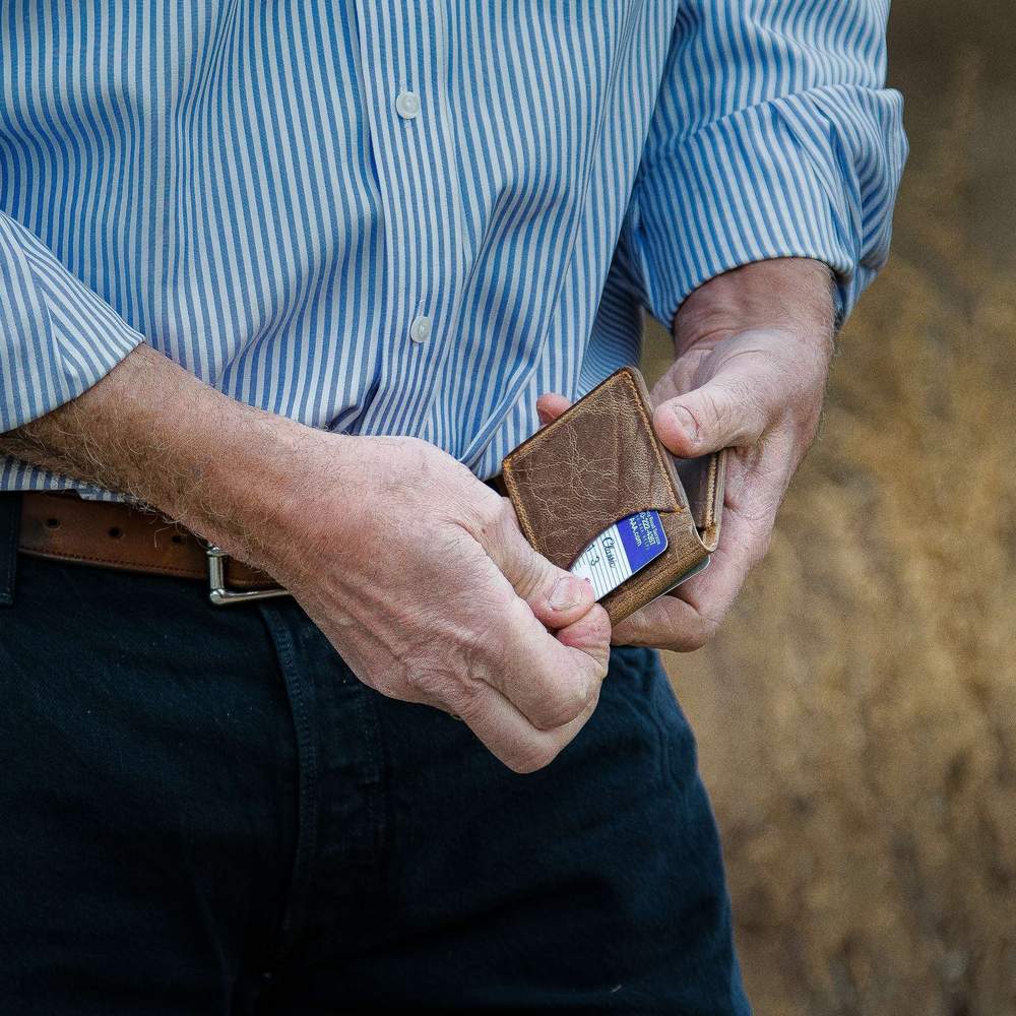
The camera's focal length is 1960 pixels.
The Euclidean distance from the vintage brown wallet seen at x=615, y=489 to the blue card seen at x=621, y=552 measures 26 mm.
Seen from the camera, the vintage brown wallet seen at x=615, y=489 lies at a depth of 730 mm.
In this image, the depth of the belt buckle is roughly 740 mm.
